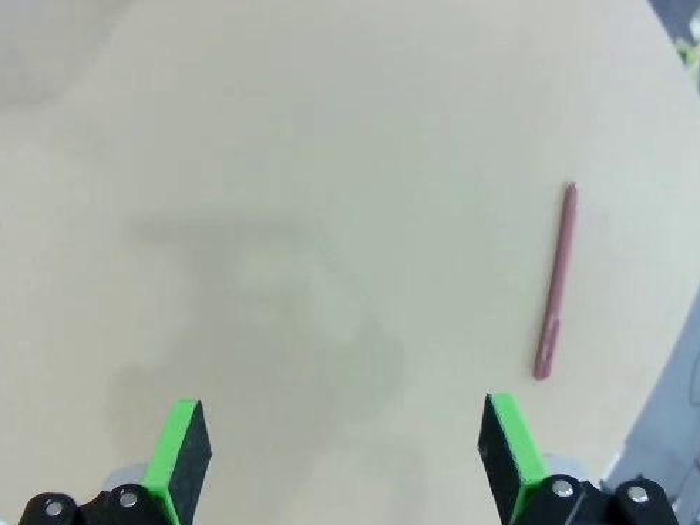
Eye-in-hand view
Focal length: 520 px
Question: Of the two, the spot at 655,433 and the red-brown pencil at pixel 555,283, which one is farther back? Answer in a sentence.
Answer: Between the spot at 655,433 and the red-brown pencil at pixel 555,283, the one lying at greater depth is the spot at 655,433.

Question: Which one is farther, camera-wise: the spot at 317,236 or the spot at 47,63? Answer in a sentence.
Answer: Between the spot at 317,236 and the spot at 47,63, the greater distance from the camera belongs to the spot at 317,236.

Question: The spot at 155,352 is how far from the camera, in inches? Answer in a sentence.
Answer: The camera is separated from the spot at 155,352 by 9.6in.

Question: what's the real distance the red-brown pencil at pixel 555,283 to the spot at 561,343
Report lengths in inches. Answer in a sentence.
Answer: The 3D distance between the red-brown pencil at pixel 555,283 and the spot at 561,343 comes to 1.9in.

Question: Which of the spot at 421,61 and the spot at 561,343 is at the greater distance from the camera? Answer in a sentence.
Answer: Between the spot at 421,61 and the spot at 561,343, the object deeper in the scene is the spot at 561,343.

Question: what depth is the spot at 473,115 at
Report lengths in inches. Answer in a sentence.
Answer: The spot at 473,115 sits 12.0in from the camera.

